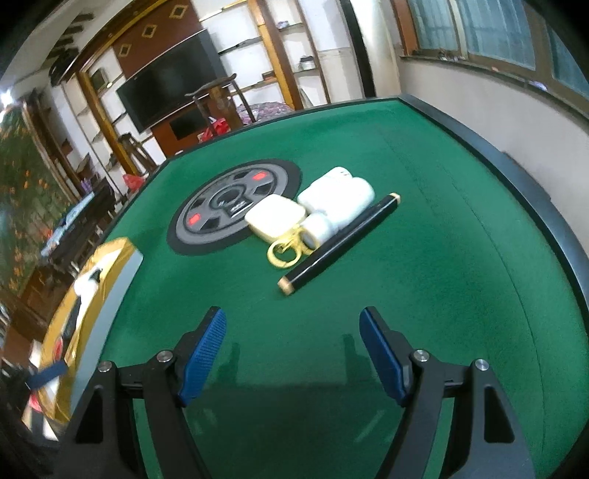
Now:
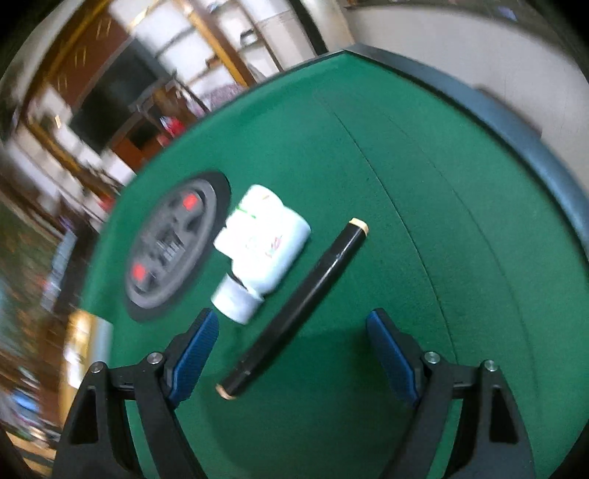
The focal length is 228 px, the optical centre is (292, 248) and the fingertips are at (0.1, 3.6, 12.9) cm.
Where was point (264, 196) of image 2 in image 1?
[344, 174]
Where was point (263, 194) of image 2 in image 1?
[343, 173]
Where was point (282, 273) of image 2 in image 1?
[355, 217]
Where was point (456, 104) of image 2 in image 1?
[484, 160]
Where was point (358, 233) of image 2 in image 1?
[393, 201]
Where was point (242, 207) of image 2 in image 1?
[329, 176]
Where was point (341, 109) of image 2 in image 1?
[394, 140]
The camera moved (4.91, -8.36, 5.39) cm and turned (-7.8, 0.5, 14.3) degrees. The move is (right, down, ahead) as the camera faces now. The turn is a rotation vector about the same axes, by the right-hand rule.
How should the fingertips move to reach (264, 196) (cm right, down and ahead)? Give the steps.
Match in image 1: (344, 174)
Lens distortion: too large to triangulate
Estimated depth ≈ 16.5 cm
Right of the camera ≈ -2.1 cm
Down from the camera ≈ -3.9 cm
From the fingertips = (right, down, depth) − fingertips = (-2.1, -3.9, 16.5) − (0.1, 3.6, 12.9) = (-2.2, -7.5, 3.6) cm
Between the fingers? no
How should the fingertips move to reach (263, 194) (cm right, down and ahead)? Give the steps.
Match in image 1: (343, 173)
Lens distortion: too large to triangulate
Estimated depth ≈ 16.6 cm
Right of the camera = (x − centre x) × depth ÷ focal length = (263 − 292) × 16.6 ÷ 228 = -2.1 cm
Down from the camera = (y − centre y) × depth ÷ focal length = (194 − 248) × 16.6 ÷ 228 = -3.9 cm
From the fingertips = (right, down, depth) − fingertips = (-2.1, -3.9, 16.6) − (0.1, 3.6, 12.9) = (-2.2, -7.5, 3.7) cm
Between the fingers? no
